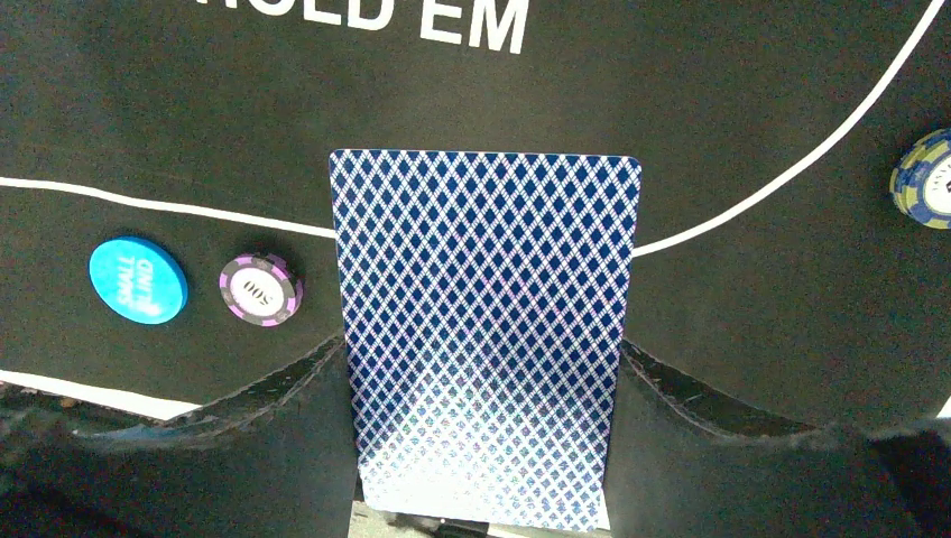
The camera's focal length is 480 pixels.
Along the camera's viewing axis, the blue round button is 25.2 centimetres out.
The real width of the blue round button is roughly 5.0 centimetres.
